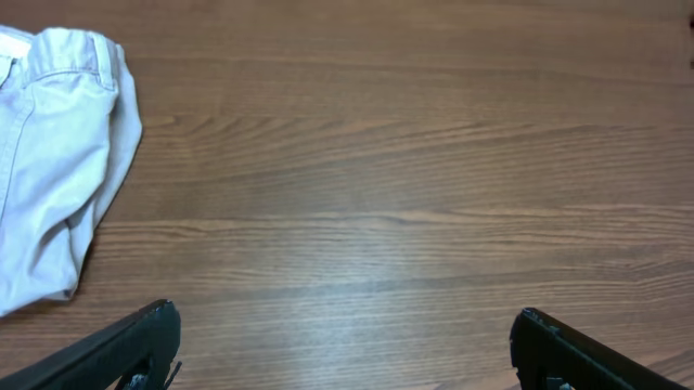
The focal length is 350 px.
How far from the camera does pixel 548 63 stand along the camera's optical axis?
0.527 m

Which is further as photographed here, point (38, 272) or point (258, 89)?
point (258, 89)

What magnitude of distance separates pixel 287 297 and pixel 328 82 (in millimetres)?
264

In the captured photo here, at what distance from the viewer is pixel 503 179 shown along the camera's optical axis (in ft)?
1.359

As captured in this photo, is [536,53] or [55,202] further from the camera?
[536,53]

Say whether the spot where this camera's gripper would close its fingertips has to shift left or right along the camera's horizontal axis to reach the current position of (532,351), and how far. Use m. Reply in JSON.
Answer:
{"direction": "right", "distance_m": 0.046}

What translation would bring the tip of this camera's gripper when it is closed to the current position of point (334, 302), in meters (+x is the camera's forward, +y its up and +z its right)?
(0.224, -0.063, -0.011)

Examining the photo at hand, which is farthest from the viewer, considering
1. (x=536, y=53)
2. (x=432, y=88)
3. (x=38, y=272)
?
(x=536, y=53)

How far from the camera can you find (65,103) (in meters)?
0.297

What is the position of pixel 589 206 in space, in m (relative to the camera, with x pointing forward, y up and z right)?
(0.416, -0.013, 0.288)

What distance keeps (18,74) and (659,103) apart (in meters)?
0.800

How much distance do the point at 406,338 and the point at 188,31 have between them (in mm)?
438

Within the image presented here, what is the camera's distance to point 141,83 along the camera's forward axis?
0.393 m

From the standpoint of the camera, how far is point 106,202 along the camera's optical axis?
32.0cm

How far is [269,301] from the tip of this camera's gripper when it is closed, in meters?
0.233

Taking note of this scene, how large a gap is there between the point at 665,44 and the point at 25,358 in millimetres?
940

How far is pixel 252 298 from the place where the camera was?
0.309 m

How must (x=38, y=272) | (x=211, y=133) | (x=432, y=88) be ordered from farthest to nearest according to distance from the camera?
(x=432, y=88) > (x=211, y=133) > (x=38, y=272)

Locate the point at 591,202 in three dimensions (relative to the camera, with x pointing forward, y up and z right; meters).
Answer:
(0.419, -0.008, 0.292)

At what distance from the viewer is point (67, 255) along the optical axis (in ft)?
0.887

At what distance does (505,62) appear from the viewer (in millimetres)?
513

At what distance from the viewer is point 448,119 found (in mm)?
442

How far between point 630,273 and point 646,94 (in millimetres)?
317

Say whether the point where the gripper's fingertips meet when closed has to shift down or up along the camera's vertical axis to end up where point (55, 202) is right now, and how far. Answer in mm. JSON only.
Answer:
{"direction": "up", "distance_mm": 29}

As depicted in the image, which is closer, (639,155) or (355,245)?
(355,245)

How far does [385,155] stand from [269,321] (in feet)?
0.703

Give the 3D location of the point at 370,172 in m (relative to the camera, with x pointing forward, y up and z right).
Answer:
(0.388, 0.025, 0.024)
